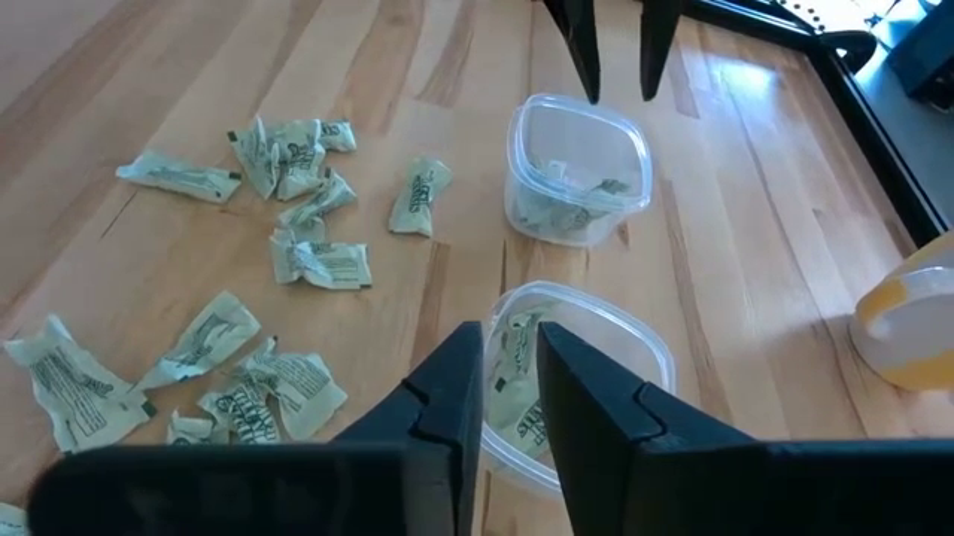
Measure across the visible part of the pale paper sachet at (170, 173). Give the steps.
Physical span ≈ 6.0 cm
Opposite edges: (130, 163), (234, 189)
Span in the image = √((234 − 130)² + (189 − 163)²) = 107 px
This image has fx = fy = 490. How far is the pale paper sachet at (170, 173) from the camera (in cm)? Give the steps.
Depth = focal length × physical span ÷ span in the image = 490 × 6.0 ÷ 107 = 27.5 cm
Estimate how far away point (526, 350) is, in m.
0.235
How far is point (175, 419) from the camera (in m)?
0.194
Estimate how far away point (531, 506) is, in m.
0.220
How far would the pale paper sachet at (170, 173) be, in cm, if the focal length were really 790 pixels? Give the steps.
Depth = focal length × physical span ÷ span in the image = 790 × 6.0 ÷ 107 = 44.3 cm
